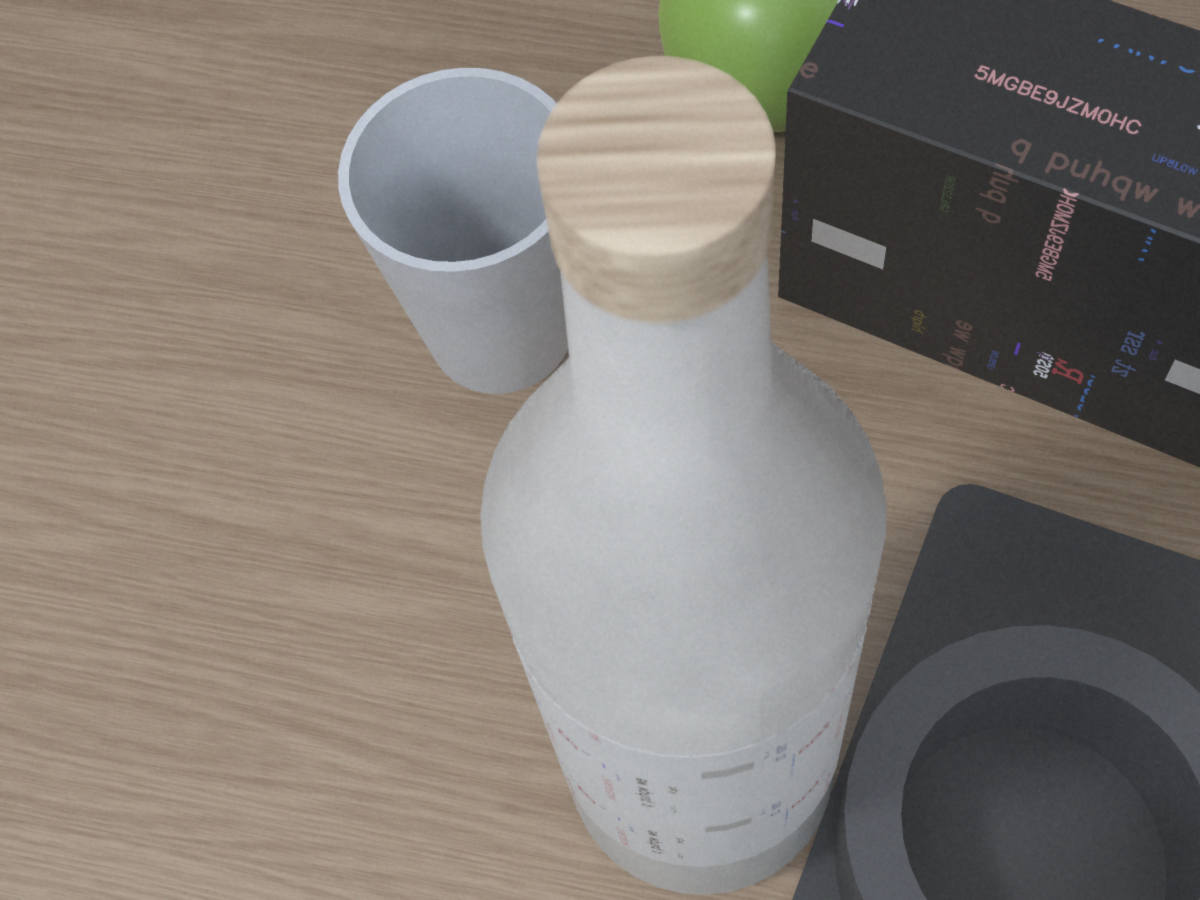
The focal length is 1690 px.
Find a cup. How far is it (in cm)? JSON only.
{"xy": [462, 204], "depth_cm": 52.6}
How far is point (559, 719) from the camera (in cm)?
35.1
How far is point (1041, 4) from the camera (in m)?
0.453
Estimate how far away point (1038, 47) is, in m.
0.447
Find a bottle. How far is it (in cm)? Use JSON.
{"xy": [681, 495], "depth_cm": 26.6}
